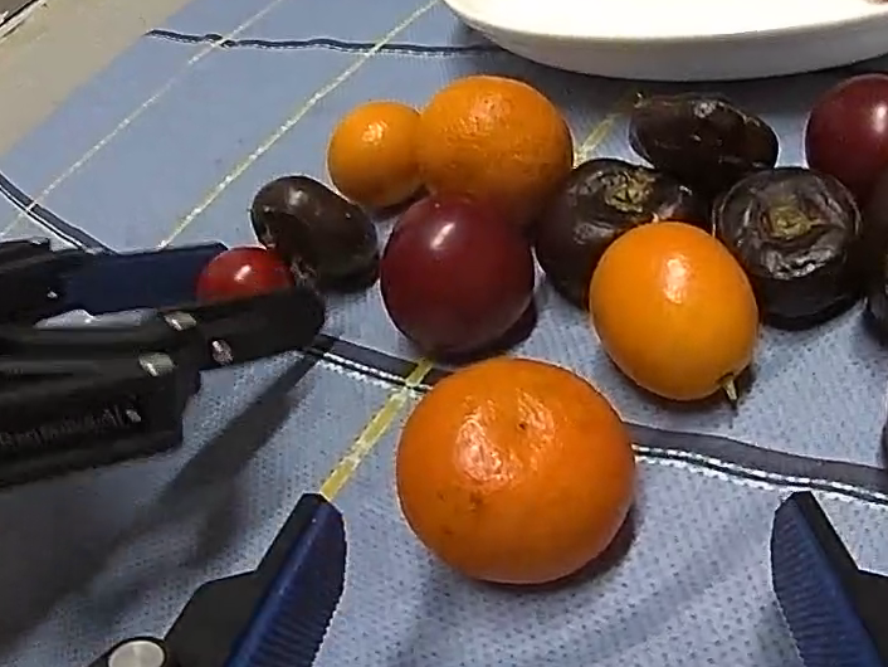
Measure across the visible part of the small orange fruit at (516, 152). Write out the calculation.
True size ≈ 4.5 cm
Endpoints: (422, 115), (568, 172)
Apparent size = √((568 - 422)² + (172 - 115)²) = 157 px
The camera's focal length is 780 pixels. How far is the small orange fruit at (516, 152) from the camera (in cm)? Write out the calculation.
Distance from the camera = focal length × true size / apparent size = 780 × 4.5 / 157 = 22.4 cm
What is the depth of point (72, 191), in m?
0.360
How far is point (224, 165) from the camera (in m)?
0.323
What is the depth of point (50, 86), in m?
1.129
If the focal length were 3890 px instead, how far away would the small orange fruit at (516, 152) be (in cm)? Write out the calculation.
Distance from the camera = focal length × true size / apparent size = 3890 × 4.5 / 157 = 111.5 cm
